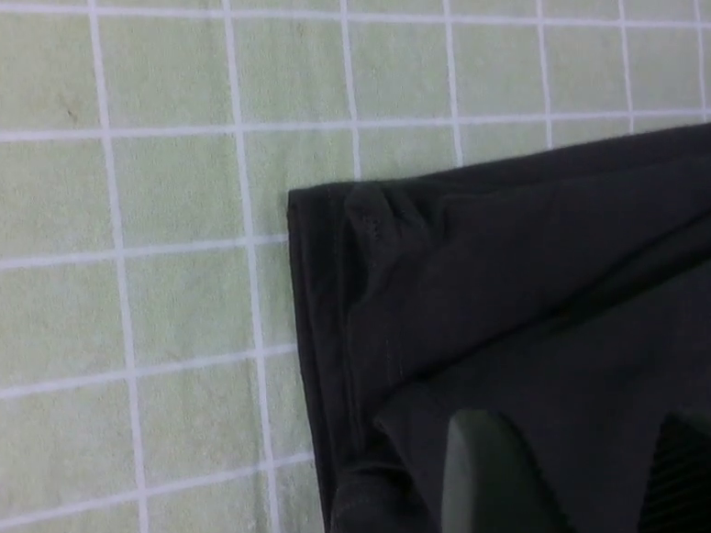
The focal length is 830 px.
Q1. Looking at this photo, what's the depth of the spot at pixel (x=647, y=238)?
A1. 37.0cm

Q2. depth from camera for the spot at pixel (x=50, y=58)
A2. 25.8cm

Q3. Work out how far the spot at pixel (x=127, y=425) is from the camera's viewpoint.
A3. 27.0cm

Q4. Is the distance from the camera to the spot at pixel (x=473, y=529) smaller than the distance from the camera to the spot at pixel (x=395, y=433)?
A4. yes

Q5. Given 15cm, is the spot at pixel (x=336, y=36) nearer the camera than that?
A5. no

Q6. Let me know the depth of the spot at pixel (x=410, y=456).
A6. 28.1cm

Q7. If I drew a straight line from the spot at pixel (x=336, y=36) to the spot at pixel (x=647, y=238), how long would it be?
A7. 16.2cm

